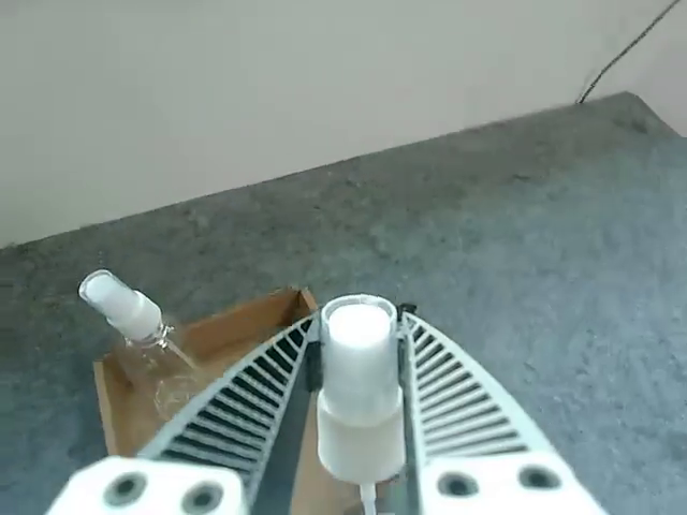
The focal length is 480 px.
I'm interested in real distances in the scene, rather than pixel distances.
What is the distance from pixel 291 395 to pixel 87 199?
39.9cm

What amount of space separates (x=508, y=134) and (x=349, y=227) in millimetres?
255

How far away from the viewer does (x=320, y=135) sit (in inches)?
19.38

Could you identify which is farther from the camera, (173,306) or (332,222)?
(332,222)

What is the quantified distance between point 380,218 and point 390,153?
0.341 feet

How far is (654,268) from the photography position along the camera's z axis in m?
0.46

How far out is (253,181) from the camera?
0.50 m

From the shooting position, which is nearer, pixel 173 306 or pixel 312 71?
pixel 173 306

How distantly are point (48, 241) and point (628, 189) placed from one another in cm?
58.9

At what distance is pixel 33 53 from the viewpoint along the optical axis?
0.33m

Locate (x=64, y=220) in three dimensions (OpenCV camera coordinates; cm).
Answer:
(-24.9, -3.2, 43.6)

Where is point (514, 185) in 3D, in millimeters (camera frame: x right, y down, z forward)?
(187, -77, 527)

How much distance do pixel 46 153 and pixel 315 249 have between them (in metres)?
0.23

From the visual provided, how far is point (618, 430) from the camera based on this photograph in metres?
0.36

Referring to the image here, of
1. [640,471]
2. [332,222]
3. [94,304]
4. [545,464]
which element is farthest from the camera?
[332,222]

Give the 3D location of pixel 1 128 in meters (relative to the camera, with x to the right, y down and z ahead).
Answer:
(-0.253, -0.095, 0.359)

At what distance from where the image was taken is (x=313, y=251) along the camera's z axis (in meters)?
0.45

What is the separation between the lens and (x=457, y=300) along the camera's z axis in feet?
1.39

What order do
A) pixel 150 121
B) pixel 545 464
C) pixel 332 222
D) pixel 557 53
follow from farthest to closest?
pixel 557 53 > pixel 332 222 > pixel 150 121 > pixel 545 464

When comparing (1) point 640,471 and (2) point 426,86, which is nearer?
(1) point 640,471

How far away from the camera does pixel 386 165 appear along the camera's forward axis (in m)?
0.53

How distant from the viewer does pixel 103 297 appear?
239 millimetres

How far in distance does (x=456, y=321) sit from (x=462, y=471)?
0.34 meters
